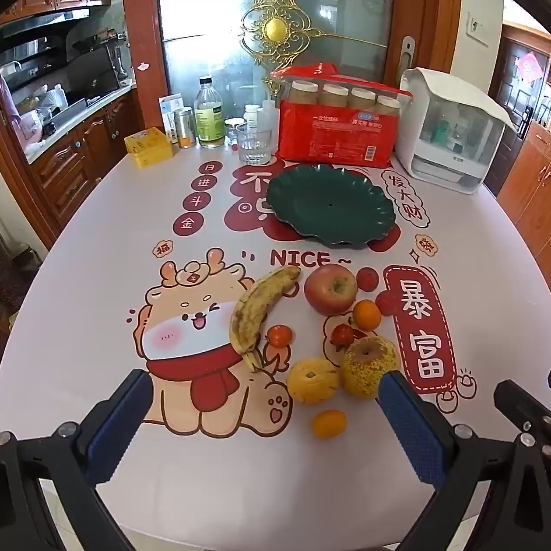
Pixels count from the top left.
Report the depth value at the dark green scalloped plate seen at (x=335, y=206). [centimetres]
45 centimetres

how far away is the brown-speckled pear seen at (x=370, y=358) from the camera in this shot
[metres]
0.25 metres

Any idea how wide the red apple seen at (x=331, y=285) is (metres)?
0.06 metres

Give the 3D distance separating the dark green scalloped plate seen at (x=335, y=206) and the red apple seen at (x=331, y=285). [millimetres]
220 millimetres

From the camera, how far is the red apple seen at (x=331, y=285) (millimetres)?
301 millimetres

